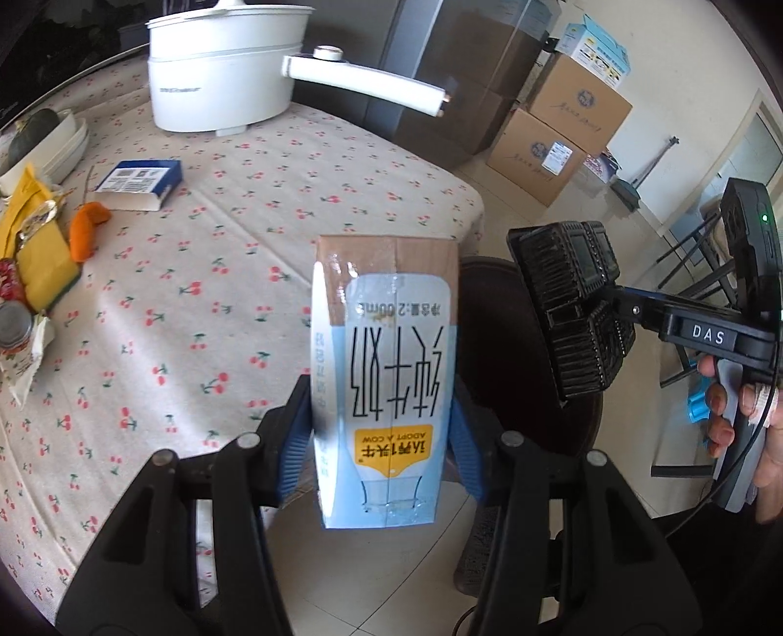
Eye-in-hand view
Q: Camera-to-carton at (384,294) range?
A: 91 millimetres
Q: Tell me the width of the carton at (384,294) in the real world.
A: 47 millimetres
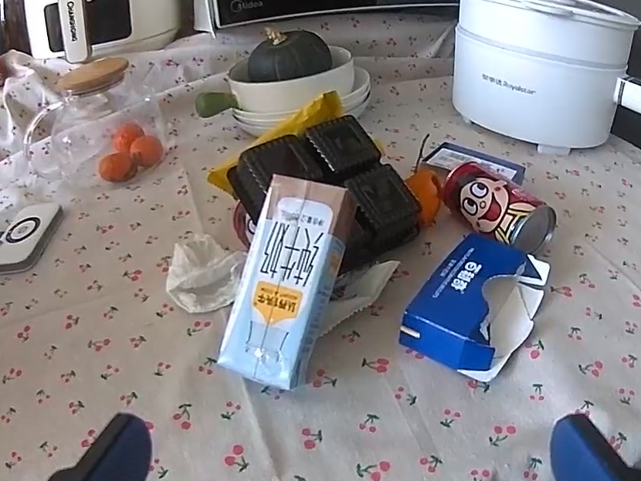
Q: Camera-to-red cartoon-print can at (500,209) range?
A: 340 millimetres
Q: Tell me the width of the torn blue biscuit box at (469,317) in the real world.
A: 79 millimetres
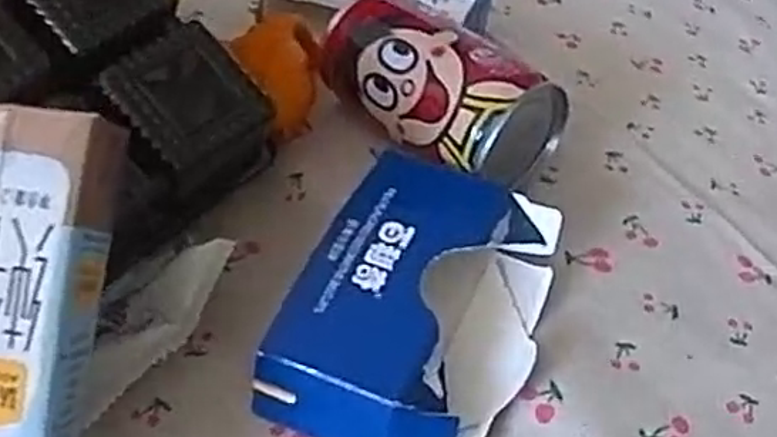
Q: Camera-to-red cartoon-print can at (471,108) range?
A: 288 millimetres
